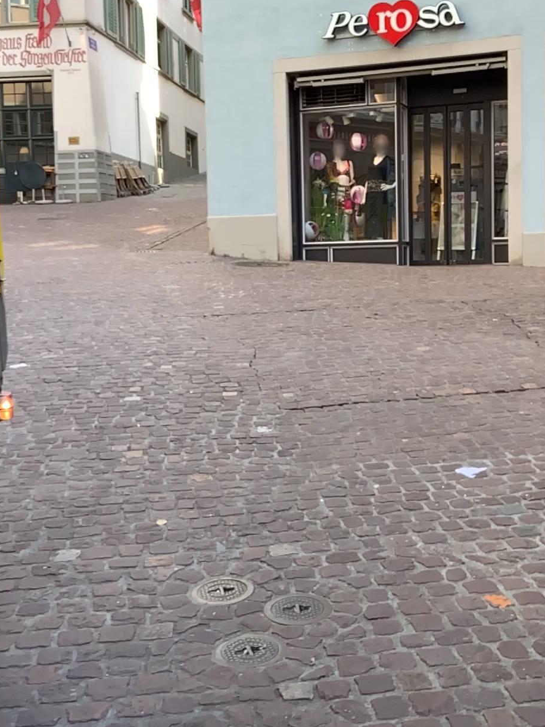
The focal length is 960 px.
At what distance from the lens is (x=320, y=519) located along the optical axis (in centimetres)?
369

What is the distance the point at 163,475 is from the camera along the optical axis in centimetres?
425

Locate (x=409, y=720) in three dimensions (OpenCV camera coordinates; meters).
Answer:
(0.33, 0.87, 2.36)

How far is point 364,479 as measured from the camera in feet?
13.5

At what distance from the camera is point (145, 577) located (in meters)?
3.21

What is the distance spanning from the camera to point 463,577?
10.2ft

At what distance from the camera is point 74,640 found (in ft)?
9.19

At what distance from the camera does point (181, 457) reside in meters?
4.49

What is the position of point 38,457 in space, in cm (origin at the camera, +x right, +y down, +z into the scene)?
(-108, 43, 449)

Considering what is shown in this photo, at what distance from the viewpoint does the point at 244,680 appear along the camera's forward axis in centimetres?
257

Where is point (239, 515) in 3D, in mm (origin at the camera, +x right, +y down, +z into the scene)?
(-127, 591, 3763)

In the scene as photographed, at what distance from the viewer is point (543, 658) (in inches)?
103
